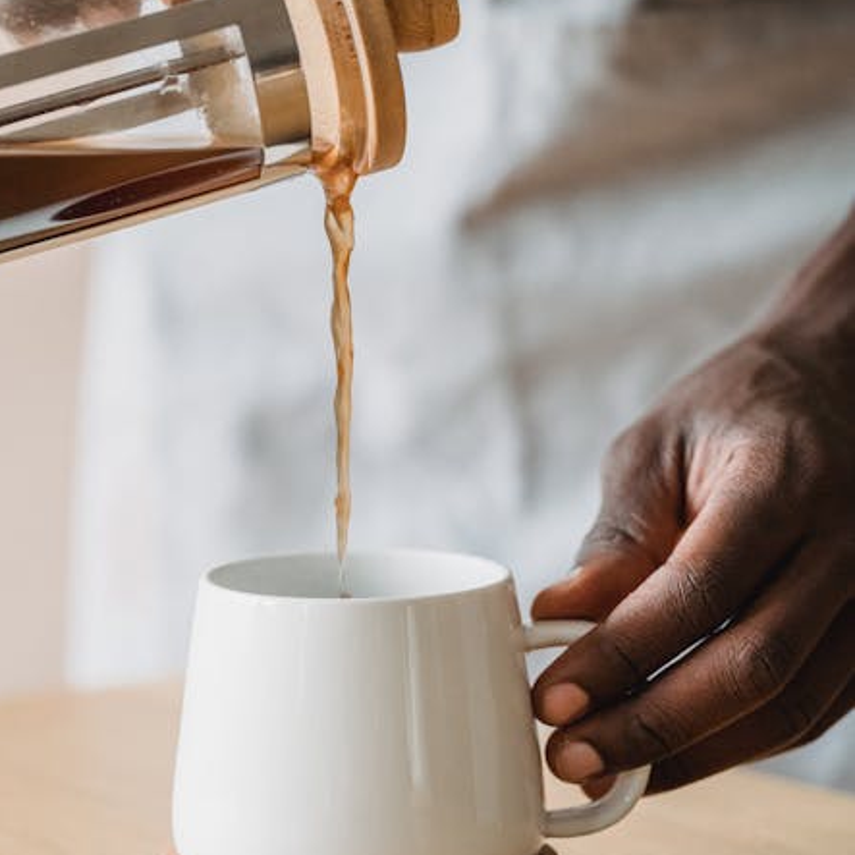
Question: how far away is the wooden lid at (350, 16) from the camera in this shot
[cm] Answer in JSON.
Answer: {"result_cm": 80.3}

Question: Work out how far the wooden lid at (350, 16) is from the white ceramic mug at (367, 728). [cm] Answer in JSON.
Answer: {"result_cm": 18.0}

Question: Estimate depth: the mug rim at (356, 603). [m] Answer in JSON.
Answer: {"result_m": 0.823}

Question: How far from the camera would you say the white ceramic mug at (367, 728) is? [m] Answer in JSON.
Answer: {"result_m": 0.822}

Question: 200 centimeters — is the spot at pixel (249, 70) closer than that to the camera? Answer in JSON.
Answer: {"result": true}

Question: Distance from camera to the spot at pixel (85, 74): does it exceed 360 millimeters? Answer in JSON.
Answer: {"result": true}

